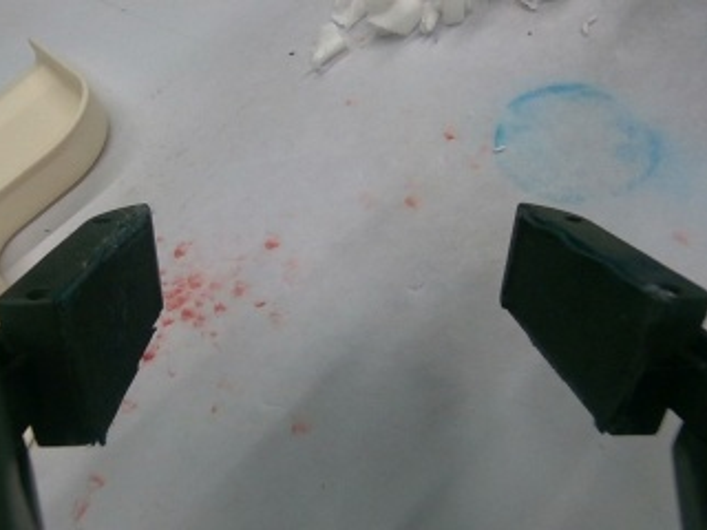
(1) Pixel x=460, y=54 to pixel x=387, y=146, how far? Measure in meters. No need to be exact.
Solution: 0.05
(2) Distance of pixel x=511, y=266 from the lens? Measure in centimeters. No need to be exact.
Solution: 10
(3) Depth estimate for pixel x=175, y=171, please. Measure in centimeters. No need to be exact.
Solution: 18
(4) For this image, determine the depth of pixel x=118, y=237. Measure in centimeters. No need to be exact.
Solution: 9
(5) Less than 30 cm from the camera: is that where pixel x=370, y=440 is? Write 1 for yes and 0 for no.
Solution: 1
